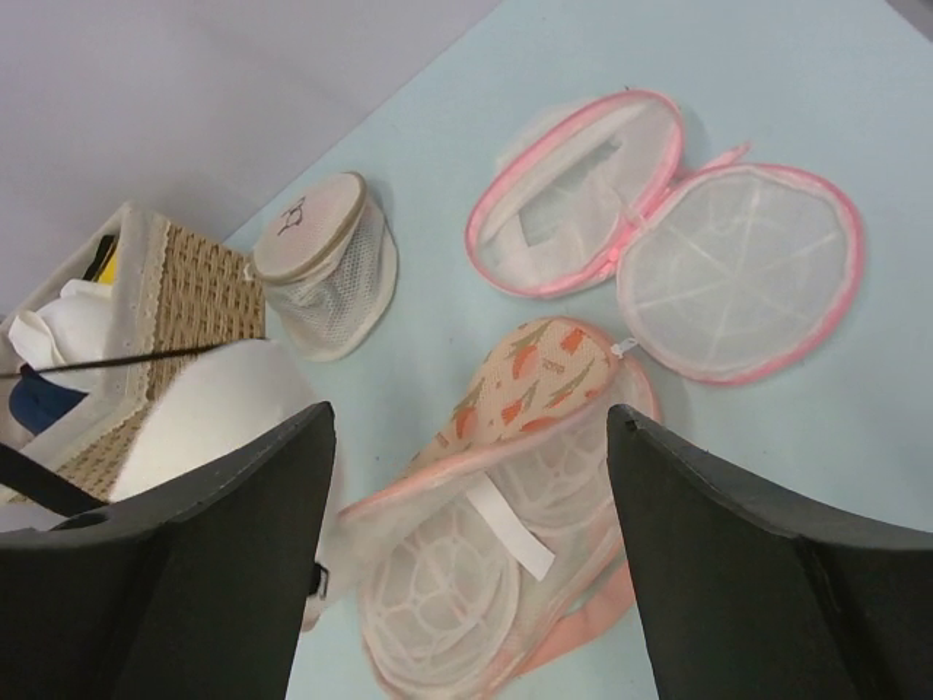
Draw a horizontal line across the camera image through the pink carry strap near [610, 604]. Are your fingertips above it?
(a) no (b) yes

(b) yes

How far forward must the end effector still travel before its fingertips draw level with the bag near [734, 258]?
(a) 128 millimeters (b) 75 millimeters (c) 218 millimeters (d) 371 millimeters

(c) 218 millimeters

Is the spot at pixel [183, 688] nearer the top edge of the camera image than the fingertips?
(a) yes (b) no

(b) no

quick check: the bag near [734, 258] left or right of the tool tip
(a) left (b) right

(b) right

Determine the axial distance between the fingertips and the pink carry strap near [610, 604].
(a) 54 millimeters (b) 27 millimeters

(b) 27 millimeters

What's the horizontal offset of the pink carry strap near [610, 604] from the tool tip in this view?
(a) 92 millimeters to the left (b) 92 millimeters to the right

(b) 92 millimeters to the right

